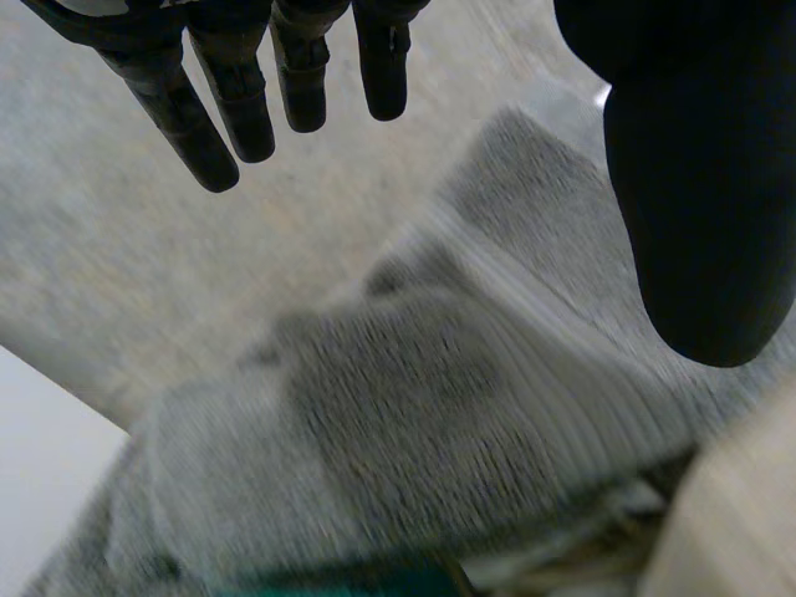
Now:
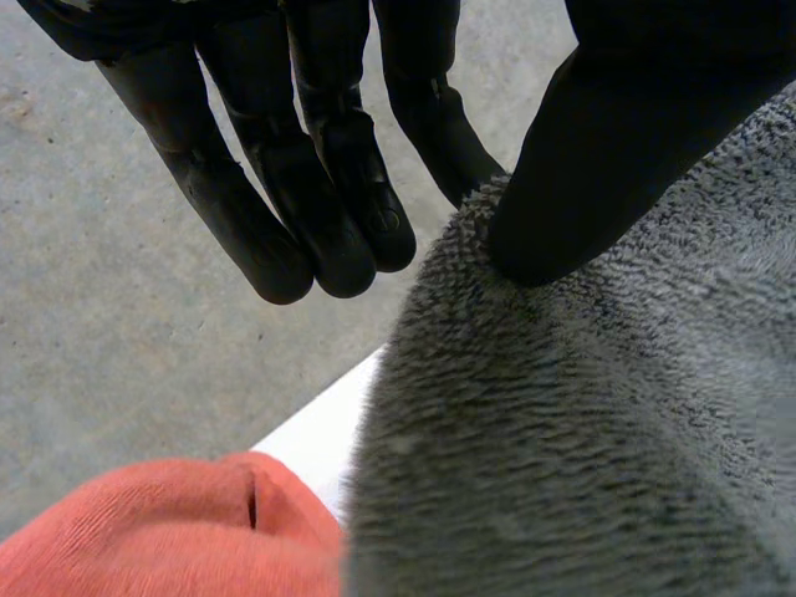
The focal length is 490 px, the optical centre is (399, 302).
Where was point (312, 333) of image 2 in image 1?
[435, 179]
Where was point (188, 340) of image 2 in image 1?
[312, 193]
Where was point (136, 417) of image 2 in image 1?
[270, 281]
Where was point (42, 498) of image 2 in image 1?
[191, 373]
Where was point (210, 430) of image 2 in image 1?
[344, 292]
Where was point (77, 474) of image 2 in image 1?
[221, 347]
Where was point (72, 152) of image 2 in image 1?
out of view
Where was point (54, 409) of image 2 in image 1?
[189, 278]
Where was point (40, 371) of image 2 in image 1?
[171, 236]
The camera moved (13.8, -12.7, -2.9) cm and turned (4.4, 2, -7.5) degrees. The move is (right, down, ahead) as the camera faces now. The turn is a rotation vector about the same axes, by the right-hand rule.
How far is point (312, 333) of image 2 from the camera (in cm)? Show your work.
Same point in image 1: (435, 179)
Lens distortion: small
Without the rotation = (435, 179) rotated by (-4.4, -2, 7.5) degrees = (430, 223)
Shift in x = 430 − 312 = 118 px
Pixels from centre = 430 − 399 = 31 px
Depth = (focal length × move right − pixels from centre × move ahead) ÷ shift = (490 × 13.8 − 31 × (-2.9)) ÷ 118 = (6762 − (-89.9)) ÷ 118 = 6851.9 ÷ 118 = 58.1 cm
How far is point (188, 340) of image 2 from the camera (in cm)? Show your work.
Same point in image 1: (312, 193)
Lens distortion: small
Without the rotation = (312, 193) rotated by (-4.4, -2, 7.5) degrees = (308, 220)
Shift in x = 308 − 188 = 120 px
Pixels from centre = 308 − 399 = -91 px
Depth = (focal length × move right − pixels from centre × move ahead) ÷ shift = (490 × 13.8 − (-91) × (-2.9)) ÷ 120 = (6762 − 263.9) ÷ 120 = 6498.1 ÷ 120 = 54.2 cm
